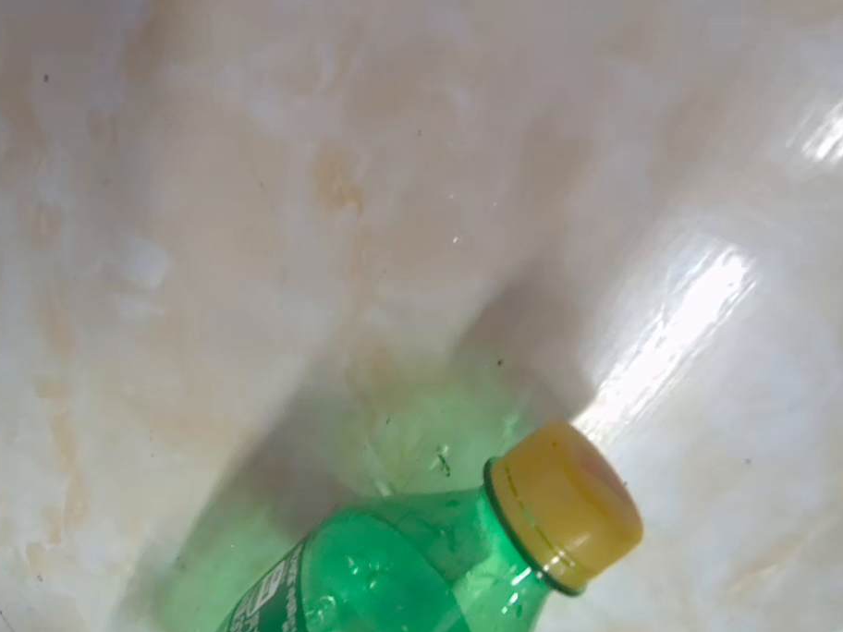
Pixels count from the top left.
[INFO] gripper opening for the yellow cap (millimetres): 24
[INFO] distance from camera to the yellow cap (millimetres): 120
